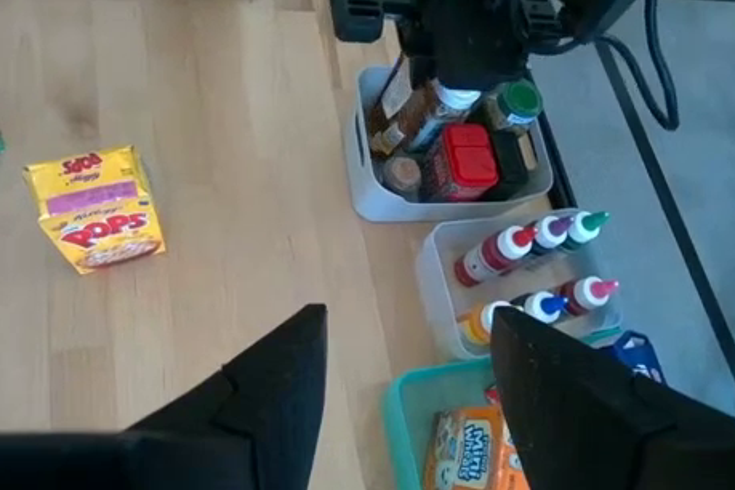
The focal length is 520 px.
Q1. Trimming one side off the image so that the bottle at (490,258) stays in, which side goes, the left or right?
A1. left

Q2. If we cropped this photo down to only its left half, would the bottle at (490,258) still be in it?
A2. no

